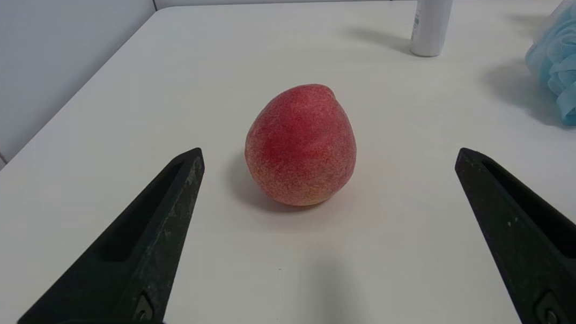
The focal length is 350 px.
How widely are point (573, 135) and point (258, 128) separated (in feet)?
0.879

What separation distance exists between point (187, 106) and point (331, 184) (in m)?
0.200

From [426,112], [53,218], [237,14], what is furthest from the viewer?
[237,14]

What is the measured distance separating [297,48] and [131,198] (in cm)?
28.6

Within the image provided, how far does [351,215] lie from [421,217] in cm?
4.6

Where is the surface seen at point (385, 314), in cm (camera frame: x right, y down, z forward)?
(5.1, 8.0, 17.8)

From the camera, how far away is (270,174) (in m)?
0.209

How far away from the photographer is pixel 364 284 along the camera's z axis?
7.56 inches

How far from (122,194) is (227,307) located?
0.127 metres

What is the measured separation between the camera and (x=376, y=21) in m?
0.505

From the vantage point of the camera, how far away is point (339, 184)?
21.8 centimetres

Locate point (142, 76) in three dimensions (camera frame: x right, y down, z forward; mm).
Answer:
(-167, -98, 406)

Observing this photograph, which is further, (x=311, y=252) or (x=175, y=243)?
(x=311, y=252)

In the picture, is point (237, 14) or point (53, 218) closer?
point (53, 218)

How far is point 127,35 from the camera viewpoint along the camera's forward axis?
1.682 ft

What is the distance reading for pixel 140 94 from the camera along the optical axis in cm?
37.5

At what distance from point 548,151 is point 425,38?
190 mm

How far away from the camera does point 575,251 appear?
0.247 feet

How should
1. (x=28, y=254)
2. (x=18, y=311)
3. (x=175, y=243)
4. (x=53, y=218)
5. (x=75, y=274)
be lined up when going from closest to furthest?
(x=75, y=274) → (x=175, y=243) → (x=18, y=311) → (x=28, y=254) → (x=53, y=218)

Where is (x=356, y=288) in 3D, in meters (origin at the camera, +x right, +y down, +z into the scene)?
(0.038, 0.071, 0.191)

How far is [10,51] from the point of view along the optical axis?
309 mm

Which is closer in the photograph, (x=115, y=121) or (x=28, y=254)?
(x=28, y=254)

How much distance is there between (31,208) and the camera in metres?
0.254
